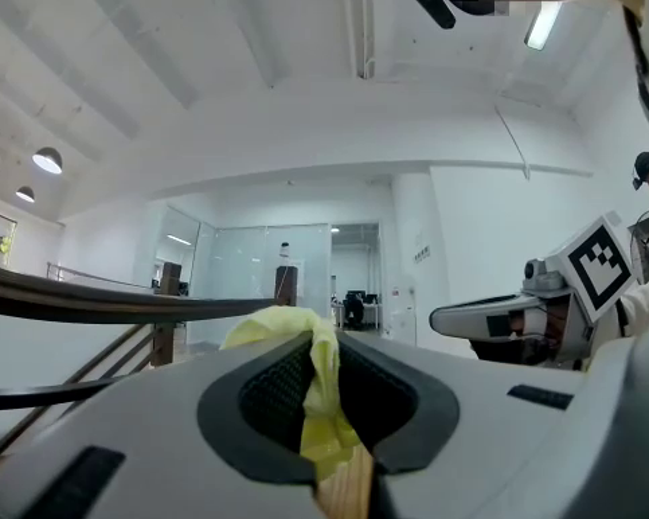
<question>Tell which is farther away: the cloth at (320, 393) or point (511, 230).</question>
<answer>point (511, 230)</answer>
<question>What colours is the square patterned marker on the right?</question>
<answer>Black and white</answer>
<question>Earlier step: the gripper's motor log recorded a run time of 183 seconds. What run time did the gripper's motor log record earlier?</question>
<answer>183 seconds</answer>
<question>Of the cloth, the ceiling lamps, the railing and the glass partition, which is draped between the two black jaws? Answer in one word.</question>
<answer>Cloth</answer>
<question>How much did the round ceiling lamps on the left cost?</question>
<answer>The photo can't tell me what the lamps cost.</answer>
